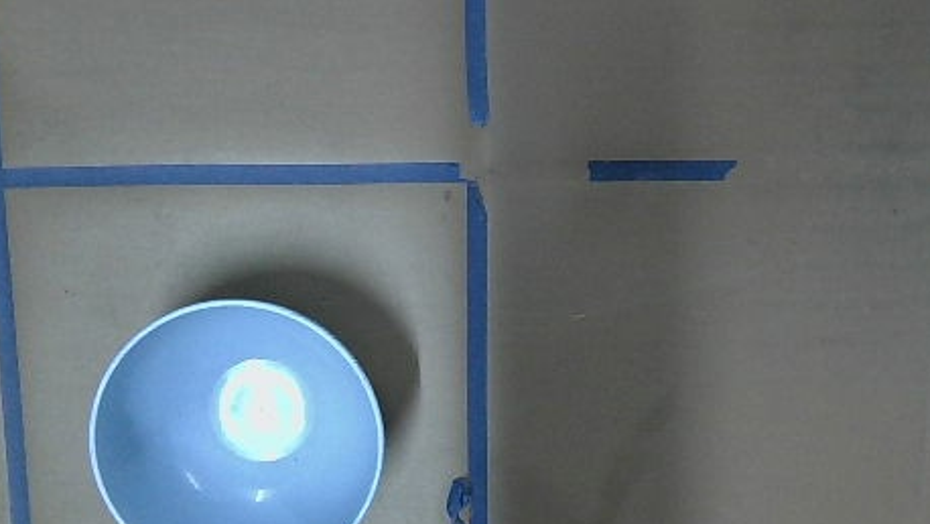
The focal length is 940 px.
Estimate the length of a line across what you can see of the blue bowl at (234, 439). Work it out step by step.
Actual size ≈ 13.3 cm
Opposite edges: (90, 441), (382, 441)
Size in the image = 382 − 90 = 292 px
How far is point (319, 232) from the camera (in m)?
0.470
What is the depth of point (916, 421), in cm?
48.8
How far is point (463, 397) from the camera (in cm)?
48.4
